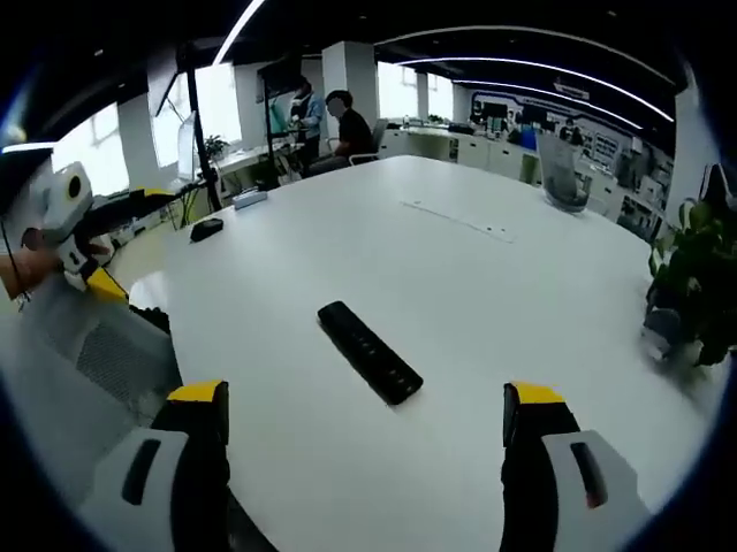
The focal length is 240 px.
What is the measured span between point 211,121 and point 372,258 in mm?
4258

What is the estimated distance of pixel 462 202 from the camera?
0.598 m

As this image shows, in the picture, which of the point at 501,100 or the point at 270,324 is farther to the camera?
the point at 501,100

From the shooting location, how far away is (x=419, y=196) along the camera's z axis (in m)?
0.639

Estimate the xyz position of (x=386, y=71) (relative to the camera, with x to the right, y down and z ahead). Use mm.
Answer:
(399, -4173, 3635)

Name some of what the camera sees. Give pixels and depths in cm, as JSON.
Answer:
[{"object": "broad white tabletop", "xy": [461, 288], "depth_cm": 33.4}, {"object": "black remote control", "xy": [370, 352], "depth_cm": 24.4}, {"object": "white counter", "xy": [484, 311], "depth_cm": 29.5}]

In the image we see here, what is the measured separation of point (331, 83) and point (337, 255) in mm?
4037

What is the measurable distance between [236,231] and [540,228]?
2.499 ft

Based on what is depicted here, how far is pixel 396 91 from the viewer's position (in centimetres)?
404.8

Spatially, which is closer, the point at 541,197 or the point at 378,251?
the point at 378,251

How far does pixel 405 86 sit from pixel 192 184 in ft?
17.772

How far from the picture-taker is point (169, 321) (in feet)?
0.988

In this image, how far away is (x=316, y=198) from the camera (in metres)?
0.675

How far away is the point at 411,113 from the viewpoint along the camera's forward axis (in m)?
4.572

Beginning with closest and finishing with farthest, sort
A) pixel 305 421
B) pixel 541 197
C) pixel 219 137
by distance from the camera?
pixel 305 421 < pixel 541 197 < pixel 219 137

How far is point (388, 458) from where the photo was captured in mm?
166

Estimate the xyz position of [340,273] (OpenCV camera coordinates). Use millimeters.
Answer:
(-42, -4, 378)

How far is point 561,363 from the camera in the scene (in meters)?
0.211
